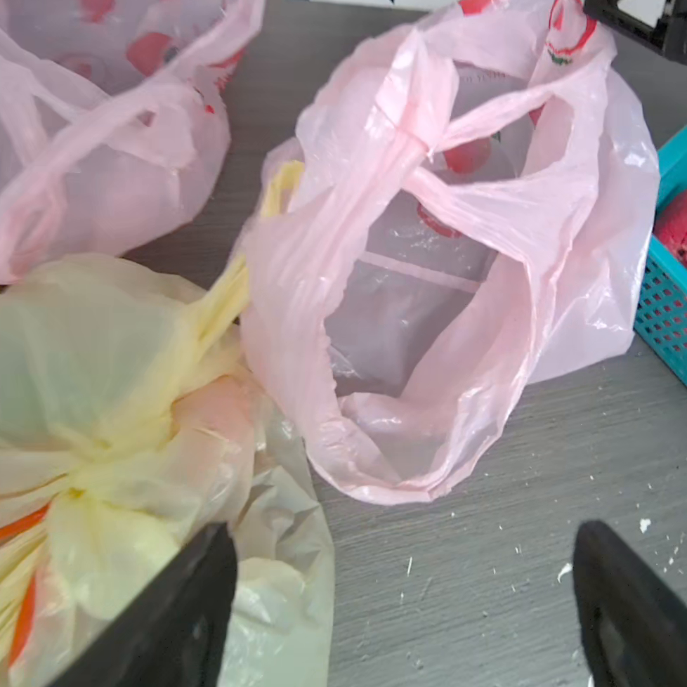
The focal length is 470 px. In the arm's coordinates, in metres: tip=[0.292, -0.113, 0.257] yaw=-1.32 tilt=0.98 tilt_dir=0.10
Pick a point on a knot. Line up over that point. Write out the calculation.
Knot: at (414, 154)
Spot straight below the gripper: (313, 558)
Offset right in the image: about 0.023 m
Offset up in the image: about 0.154 m
Image right, in the arm's axes = (cos(yaw), sin(yaw)) = (cos(-1.32), sin(-1.32)) = (0.248, -0.969)
Image up, in the arm's axes = (-sin(yaw), cos(yaw)) = (0.969, 0.248)
Move = offset right * image right + offset up * image up = 0.023 * (0.248, -0.969) + 0.154 * (0.969, 0.248) = (0.155, 0.016) m
Target = tip + move = (0.292, -0.113) + (0.155, 0.016) = (0.447, -0.097) m
Distance to move = sqrt(0.155^2 + 0.016^2) = 0.156 m
Already lined up (within 0.02 m)? 0.156 >= 0.02, so no
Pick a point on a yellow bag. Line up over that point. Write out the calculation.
Yellow bag: at (36, 392)
Spot straight below the gripper: (313, 558)
Offset right in the image: about -0.124 m
Offset up in the image: about 0.057 m
Image right, in the arm's axes = (cos(yaw), sin(yaw)) = (cos(-1.32), sin(-1.32)) = (0.248, -0.969)
Image up, in the arm's axes = (-sin(yaw), cos(yaw)) = (0.969, 0.248)
Move = offset right * image right + offset up * image up = -0.124 * (0.248, -0.969) + 0.057 * (0.969, 0.248) = (0.024, 0.134) m
Target = tip + move = (0.292, -0.113) + (0.024, 0.134) = (0.316, 0.021) m
Distance to move = sqrt(0.024^2 + 0.134^2) = 0.136 m
Already lined up (within 0.02 m)? 0.136 >= 0.02, so no
